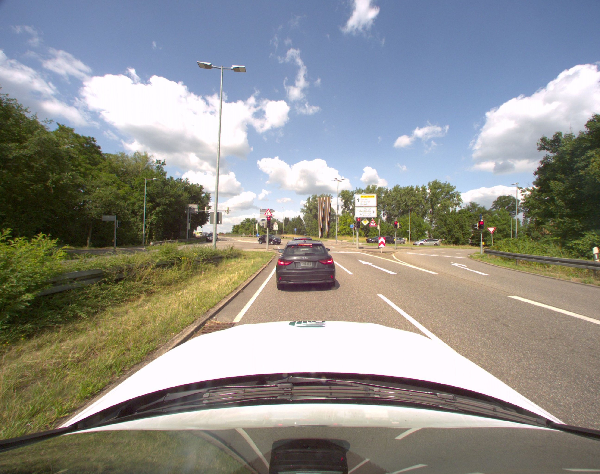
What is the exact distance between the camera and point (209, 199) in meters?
55.7

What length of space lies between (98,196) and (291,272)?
86.1ft

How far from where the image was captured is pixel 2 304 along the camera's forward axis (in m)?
2.76

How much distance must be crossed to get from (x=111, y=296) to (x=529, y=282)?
11920mm

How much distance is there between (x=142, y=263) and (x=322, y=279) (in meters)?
4.55

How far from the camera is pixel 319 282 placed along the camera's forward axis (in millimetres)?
6190

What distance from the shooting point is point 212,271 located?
8302mm

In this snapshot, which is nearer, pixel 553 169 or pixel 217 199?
pixel 217 199

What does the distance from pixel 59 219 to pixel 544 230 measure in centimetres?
11388

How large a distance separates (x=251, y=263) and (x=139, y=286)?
621 centimetres

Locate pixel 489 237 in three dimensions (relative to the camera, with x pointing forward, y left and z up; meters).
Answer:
(69.25, -57.22, -0.46)

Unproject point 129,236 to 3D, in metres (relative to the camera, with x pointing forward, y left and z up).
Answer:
(28.94, 22.57, -0.07)

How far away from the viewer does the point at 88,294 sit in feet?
13.3

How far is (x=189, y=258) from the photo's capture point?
7559 millimetres

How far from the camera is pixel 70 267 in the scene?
3.61m

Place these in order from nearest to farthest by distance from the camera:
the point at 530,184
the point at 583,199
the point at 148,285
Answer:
1. the point at 148,285
2. the point at 583,199
3. the point at 530,184

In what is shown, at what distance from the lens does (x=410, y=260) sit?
13.4 metres

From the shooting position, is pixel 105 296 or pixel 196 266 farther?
pixel 196 266

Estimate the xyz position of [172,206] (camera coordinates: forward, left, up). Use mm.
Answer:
(32850, 19317, 4258)

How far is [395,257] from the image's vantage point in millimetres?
15322

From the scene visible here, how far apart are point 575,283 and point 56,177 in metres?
27.1

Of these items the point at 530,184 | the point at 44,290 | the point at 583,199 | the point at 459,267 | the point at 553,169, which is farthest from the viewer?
the point at 530,184
